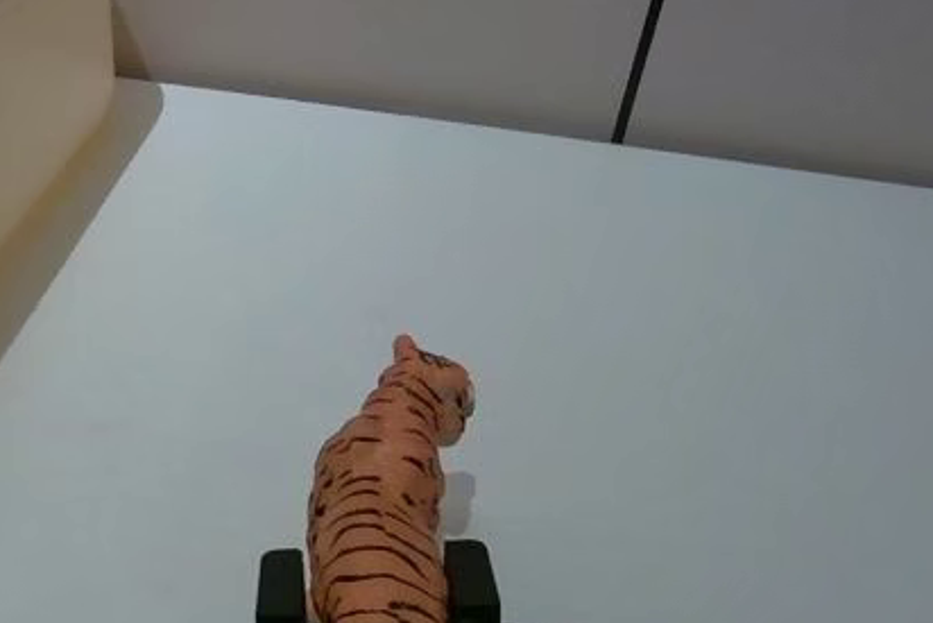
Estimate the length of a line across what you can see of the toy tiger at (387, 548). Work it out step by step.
Real size ≈ 2.5 cm
Edge pixels: (306, 546), (442, 551)
Size in the image = sqrt((442 - 306)^2 + (551 - 546)^2) = 136 px
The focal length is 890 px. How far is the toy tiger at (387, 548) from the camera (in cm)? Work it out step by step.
Depth = focal length * real size / size in the image = 890 * 2.5 / 136 = 16.4 cm
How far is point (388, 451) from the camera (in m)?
0.169
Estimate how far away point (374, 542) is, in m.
0.158
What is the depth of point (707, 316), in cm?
29.7
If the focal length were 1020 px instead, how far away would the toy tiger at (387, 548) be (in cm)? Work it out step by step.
Depth = focal length * real size / size in the image = 1020 * 2.5 / 136 = 18.8 cm
